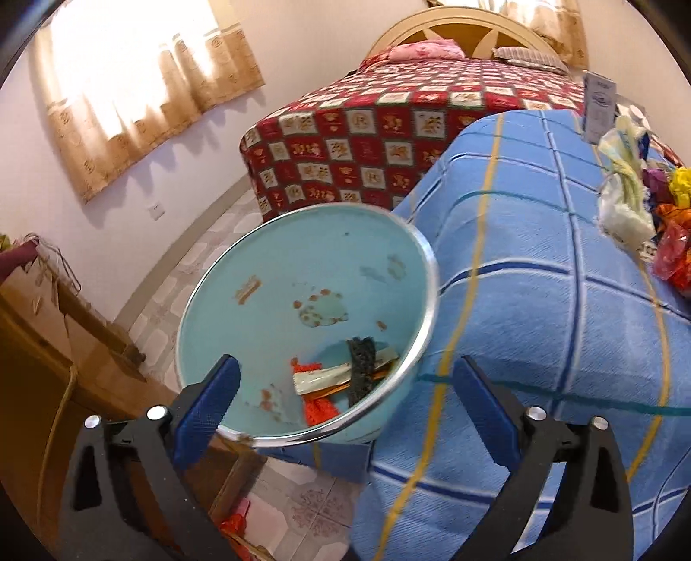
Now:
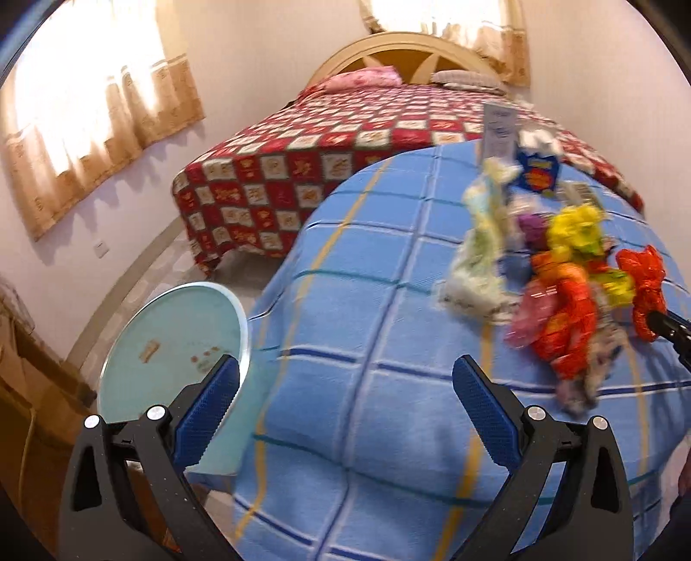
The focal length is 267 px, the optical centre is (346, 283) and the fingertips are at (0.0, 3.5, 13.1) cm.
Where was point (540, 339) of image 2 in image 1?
[678, 271]
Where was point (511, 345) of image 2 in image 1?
[658, 276]
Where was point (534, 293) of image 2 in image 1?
[675, 228]
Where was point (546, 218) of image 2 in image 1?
[666, 174]
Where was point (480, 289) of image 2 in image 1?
[641, 220]
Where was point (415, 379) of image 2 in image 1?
[615, 292]
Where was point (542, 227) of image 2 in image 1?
[665, 181]
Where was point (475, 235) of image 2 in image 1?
[622, 179]
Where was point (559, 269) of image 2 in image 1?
[685, 213]
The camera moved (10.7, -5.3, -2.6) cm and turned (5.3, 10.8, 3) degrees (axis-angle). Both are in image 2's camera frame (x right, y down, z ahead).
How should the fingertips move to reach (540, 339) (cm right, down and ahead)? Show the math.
In image 1: (678, 271)
Lens distortion: too large to triangulate
Depth by eye ≈ 14.5 cm
Right of the camera ≈ 13.4 cm
Down from the camera ≈ 3.8 cm
Offset = (right, down, depth) - fingertips = (13.4, 3.8, 14.5) - (0.0, 3.5, 13.1) = (13.4, 0.3, 1.4) cm
Between the fingers? no
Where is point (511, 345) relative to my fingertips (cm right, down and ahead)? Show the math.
In image 1: (658, 276)
Lens distortion: too large to triangulate
Depth by eye ≈ 16.7 cm
Right of the camera ≈ 12.3 cm
Down from the camera ≈ 4.6 cm
Offset = (right, down, depth) - fingertips = (12.3, 4.6, 16.7) - (0.0, 3.5, 13.1) = (12.3, 1.1, 3.6) cm
Between the fingers? no
